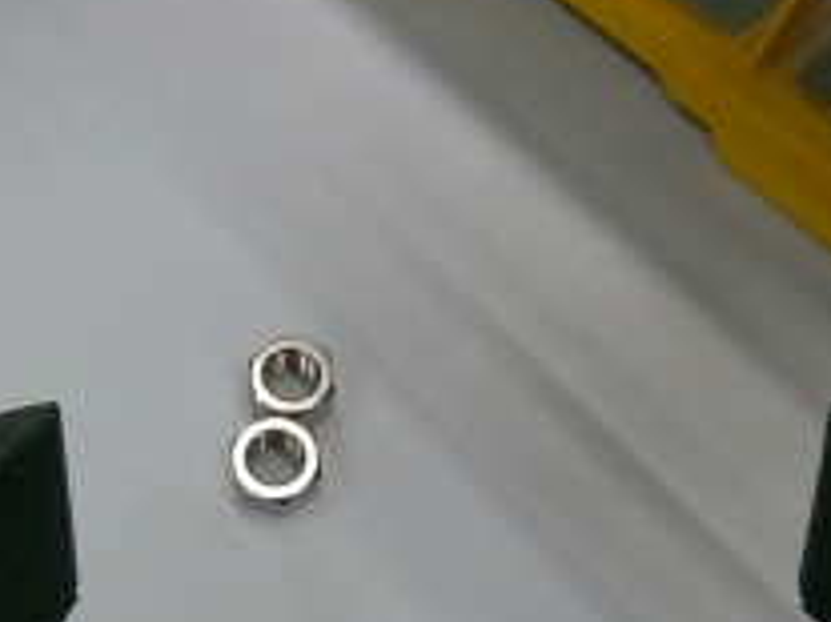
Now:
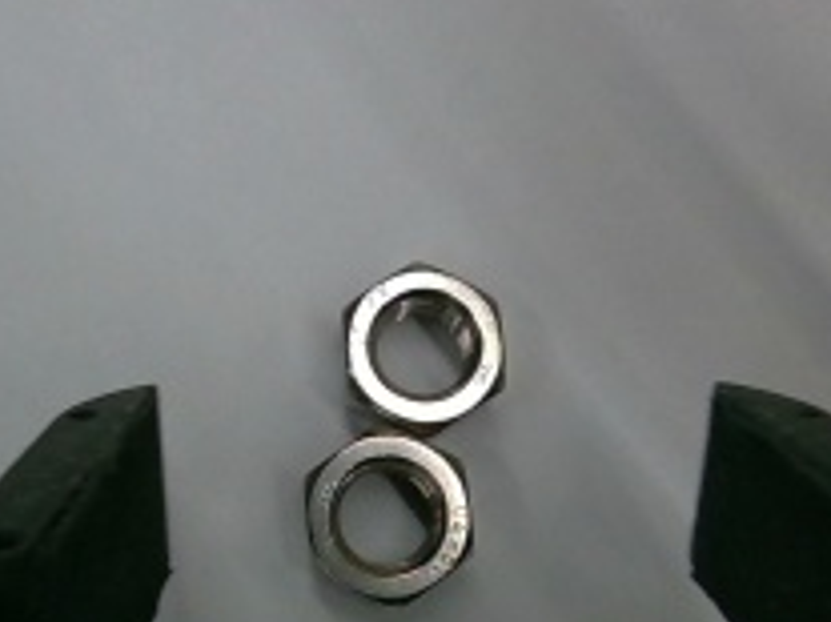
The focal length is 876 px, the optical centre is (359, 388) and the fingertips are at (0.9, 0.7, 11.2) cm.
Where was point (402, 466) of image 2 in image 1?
[282, 435]
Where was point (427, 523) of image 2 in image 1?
[298, 463]
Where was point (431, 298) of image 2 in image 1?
[294, 353]
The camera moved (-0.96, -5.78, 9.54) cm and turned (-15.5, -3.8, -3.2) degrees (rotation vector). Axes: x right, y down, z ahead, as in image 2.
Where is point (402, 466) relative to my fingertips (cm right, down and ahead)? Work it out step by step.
Same point in image 1: (282, 435)
Lens distortion: small
Corrected for the turn = (282, 435) rotated by (15.5, 3.8, 3.2) degrees = (344, 192)
Parallax in y = 192 − 466 = -274 px
Pixels from centre = 192 − 388 = -196 px
Depth = (focal length × move down − pixels from centre × move ahead) ÷ parallax = (876 × (-5.78) − (-196) × 9.54) ÷ (-274) = (-5063.28 − (-1869.84)) ÷ (-274) = -3193.44 ÷ (-274) = 11.7 cm
Right of the camera = (x − centre x) × depth ÷ focal length = (402 − 359) × 11.7 ÷ 876 = 0.6 cm
Down from the camera = (y − centre y) × depth ÷ focal length = (466 − 388) × 11.7 ÷ 876 = 1.0 cm
From the fingertips = (right, down, depth) − fingertips = (0.6, 1.0, 11.7) − (0.9, 0.7, 11.2) = (-0.3, 0.3, 0.5) cm
Between the fingers? yes
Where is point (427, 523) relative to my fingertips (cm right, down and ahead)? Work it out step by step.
Same point in image 1: (298, 463)
Lens distortion: small
Corrected for the turn = (298, 463) rotated by (15.5, 3.8, 3.2) degrees = (359, 222)
Parallax in y = 222 − 523 = -301 px
Pixels from centre = 222 − 388 = -166 px
Depth = (focal length × move down − pixels from centre × move ahead) ÷ parallax = (876 × (-5.78) − (-166) × 9.54) ÷ (-301) = (-5063.28 − (-1583.64)) ÷ (-301) = -3479.64 ÷ (-301) = 11.6 cm
Right of the camera = (x − centre x) × depth ÷ focal length = (427 − 359) × 11.6 ÷ 876 = 0.9 cm
Down from the camera = (y − centre y) × depth ÷ focal length = (523 − 388) × 11.6 ÷ 876 = 1.8 cm
From the fingertips = (right, down, depth) − fingertips = (0.9, 1.8, 11.6) − (0.9, 0.7, 11.2) = (0.0, 1.1, 0.4) cm
Between the fingers? maybe
